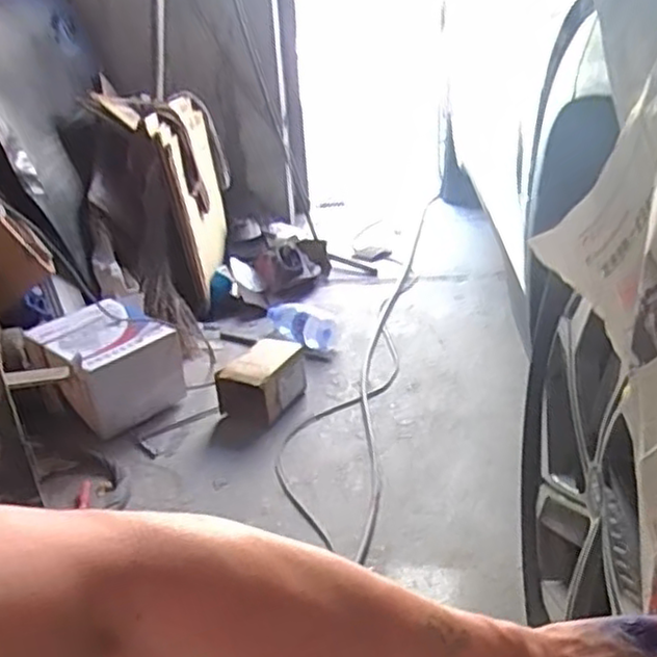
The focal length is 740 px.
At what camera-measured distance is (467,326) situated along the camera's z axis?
80.81 inches

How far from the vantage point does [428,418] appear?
1.63m

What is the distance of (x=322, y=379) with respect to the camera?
5.879 ft

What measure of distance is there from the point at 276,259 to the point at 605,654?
6.406 feet

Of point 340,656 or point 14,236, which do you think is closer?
point 340,656

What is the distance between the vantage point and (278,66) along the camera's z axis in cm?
268.3

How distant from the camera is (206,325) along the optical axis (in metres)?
2.08

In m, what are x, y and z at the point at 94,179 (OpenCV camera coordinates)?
(-0.562, -0.343, 1.927)

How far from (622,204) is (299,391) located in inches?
44.04

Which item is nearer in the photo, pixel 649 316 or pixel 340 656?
pixel 340 656

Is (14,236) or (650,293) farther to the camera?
(14,236)

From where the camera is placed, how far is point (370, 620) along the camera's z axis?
0.35 meters

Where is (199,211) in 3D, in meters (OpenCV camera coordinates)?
(-0.349, -0.303, 2.150)

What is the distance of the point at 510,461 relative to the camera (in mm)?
1475

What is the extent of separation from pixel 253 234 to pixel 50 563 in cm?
222.1

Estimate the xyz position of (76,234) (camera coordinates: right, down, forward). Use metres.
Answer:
(-0.588, -0.205, 1.851)

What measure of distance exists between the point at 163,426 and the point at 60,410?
22.4cm

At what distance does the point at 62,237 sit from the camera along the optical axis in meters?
1.78

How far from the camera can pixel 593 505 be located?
0.84 metres

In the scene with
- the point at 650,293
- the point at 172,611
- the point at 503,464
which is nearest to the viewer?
the point at 172,611

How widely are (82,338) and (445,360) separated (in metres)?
0.86

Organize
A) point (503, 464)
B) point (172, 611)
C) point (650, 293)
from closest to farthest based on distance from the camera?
point (172, 611)
point (650, 293)
point (503, 464)

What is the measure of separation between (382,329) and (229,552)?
1707mm
